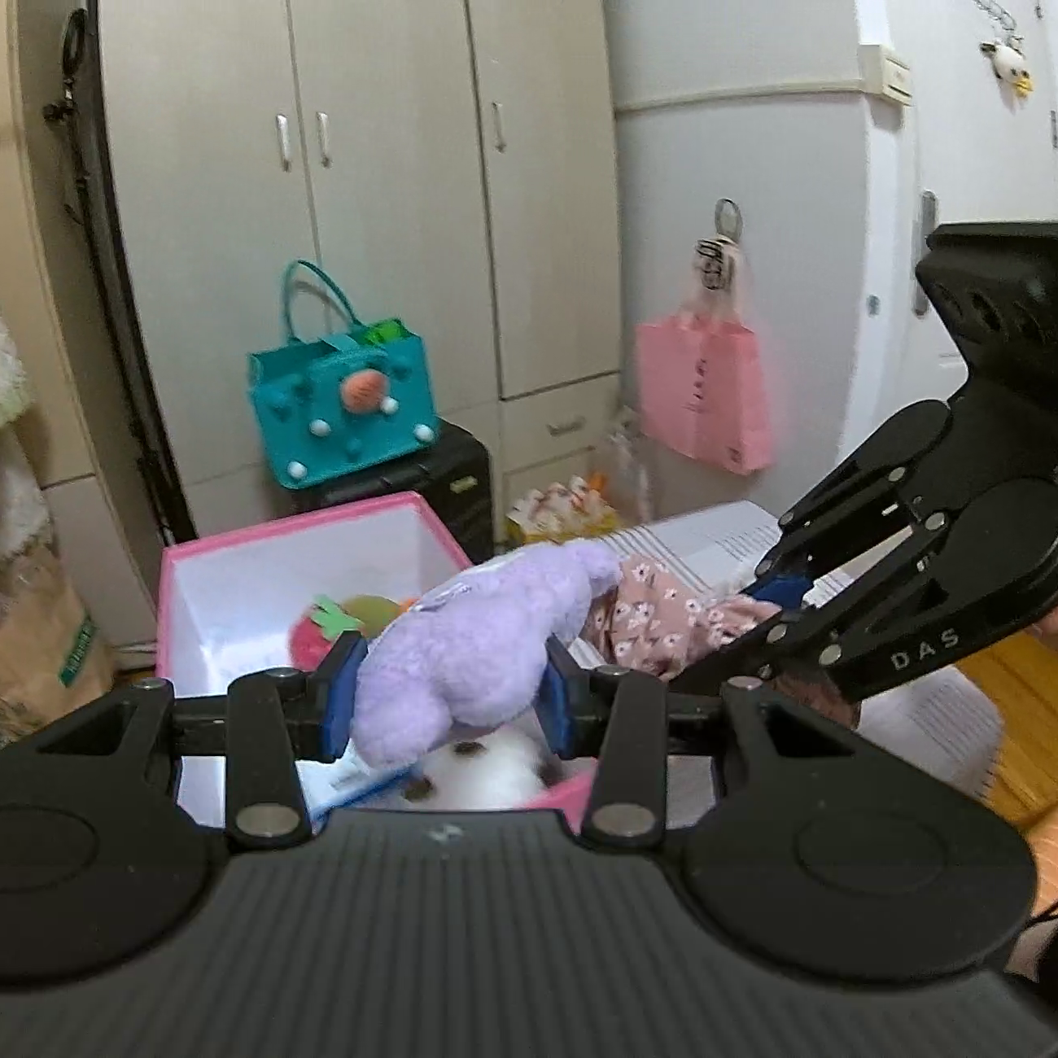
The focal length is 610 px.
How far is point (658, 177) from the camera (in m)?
1.111
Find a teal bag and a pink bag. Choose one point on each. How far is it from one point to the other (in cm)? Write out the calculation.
Teal bag: pixel (314, 442), depth ≈ 97.0 cm
Pink bag: pixel (699, 361), depth ≈ 107.3 cm
Offset across the image ≈ 72.2 cm
Depth offset = 107.3 - 97.0 = 10.3 cm
Distance = √(offset across the image² + depth offset²) = √(72.2² + 10.3²) = 72.9 cm
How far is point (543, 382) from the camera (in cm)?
134.3
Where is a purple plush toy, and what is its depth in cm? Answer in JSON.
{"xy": [464, 655], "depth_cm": 12.5}
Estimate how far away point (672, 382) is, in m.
1.146
